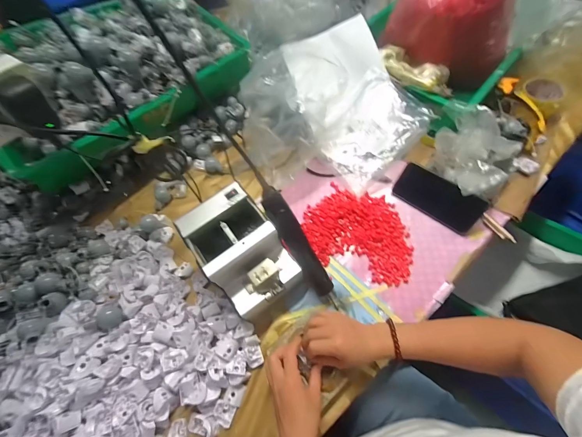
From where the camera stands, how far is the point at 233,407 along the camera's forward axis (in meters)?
0.428

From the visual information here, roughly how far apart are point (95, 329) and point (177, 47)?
61.0 centimetres

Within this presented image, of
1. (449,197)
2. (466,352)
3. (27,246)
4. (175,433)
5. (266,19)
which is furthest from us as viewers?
(266,19)

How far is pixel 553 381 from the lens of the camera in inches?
11.18

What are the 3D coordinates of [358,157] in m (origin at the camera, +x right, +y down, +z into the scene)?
(0.151, -0.137, 0.592)

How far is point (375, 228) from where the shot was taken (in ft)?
1.750

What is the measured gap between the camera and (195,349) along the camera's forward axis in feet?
1.437

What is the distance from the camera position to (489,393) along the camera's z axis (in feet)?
3.103

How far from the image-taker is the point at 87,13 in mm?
639

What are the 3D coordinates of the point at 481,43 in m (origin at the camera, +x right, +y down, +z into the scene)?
(0.466, -0.427, 0.642)

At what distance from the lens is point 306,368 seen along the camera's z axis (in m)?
0.419

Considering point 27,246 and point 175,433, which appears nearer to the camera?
point 175,433

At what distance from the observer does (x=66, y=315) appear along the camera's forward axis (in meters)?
0.441

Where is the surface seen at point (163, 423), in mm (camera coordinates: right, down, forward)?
(-204, 327, 420)

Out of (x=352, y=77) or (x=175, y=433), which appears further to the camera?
(x=352, y=77)

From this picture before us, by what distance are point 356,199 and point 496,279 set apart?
60.1 centimetres

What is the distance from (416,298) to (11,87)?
71.8cm

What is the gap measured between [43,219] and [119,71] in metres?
0.392

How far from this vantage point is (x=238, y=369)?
432 mm

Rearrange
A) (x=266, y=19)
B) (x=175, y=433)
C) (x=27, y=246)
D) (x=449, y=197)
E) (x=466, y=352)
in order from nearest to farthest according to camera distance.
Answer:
(x=466, y=352) → (x=175, y=433) → (x=449, y=197) → (x=27, y=246) → (x=266, y=19)

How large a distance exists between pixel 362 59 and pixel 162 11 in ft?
1.635

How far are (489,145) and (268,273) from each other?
0.508 meters
